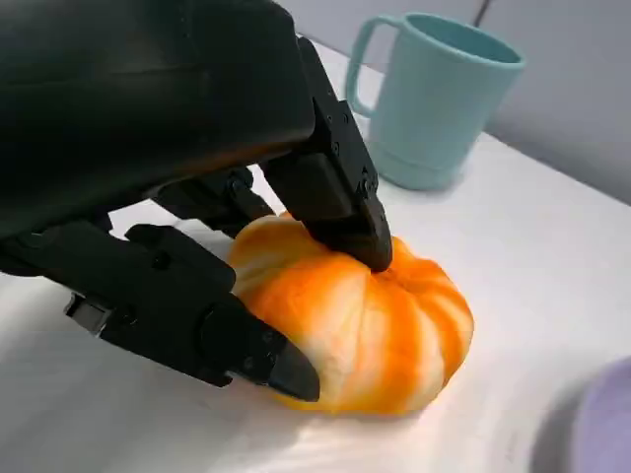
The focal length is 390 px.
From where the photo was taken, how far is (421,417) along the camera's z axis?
0.551 ft
